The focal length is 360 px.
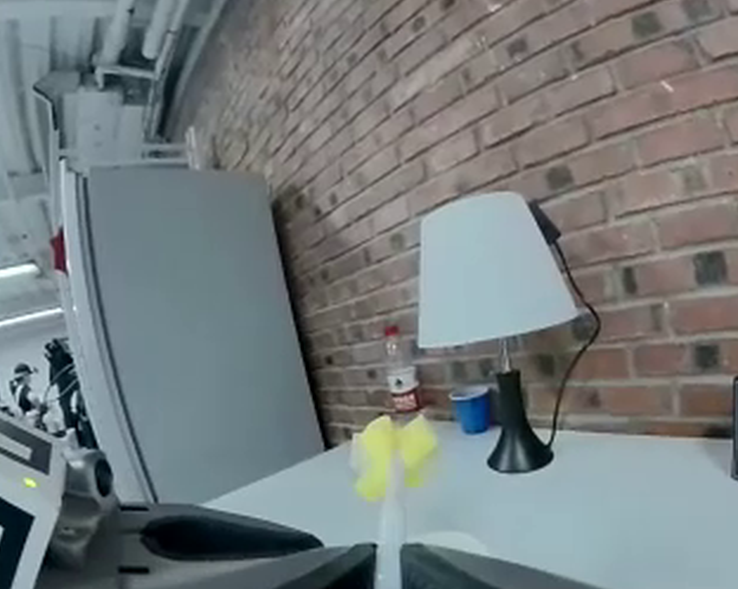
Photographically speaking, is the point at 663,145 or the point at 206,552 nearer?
the point at 206,552

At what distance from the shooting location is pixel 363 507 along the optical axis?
1.398ft

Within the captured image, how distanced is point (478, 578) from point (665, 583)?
27.0cm

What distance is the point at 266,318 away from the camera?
989mm

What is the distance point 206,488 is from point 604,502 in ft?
2.811

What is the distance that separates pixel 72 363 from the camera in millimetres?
1125

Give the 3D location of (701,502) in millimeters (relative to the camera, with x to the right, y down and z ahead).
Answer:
(335, 192, 233)

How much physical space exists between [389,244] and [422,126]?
0.256m

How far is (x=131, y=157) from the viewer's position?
4.468ft

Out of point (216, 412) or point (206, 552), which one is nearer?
point (206, 552)

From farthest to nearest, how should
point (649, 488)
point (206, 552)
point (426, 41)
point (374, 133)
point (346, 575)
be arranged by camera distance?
point (374, 133)
point (426, 41)
point (649, 488)
point (206, 552)
point (346, 575)

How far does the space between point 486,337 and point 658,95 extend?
16.56 inches

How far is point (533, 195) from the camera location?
0.550 metres

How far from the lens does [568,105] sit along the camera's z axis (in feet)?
1.595

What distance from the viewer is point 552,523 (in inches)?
11.37

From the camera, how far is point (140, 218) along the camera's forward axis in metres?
0.821

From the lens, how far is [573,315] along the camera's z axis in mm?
390

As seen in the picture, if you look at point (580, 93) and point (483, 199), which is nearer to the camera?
point (483, 199)

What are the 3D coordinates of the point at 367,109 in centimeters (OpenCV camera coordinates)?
(-0.6, -42.8, 81.2)

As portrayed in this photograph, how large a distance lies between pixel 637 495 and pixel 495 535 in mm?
168

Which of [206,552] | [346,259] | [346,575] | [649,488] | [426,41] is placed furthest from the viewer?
[346,259]

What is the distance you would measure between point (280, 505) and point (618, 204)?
67.1 centimetres

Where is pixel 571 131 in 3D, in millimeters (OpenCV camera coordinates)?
(298, -258, 491)
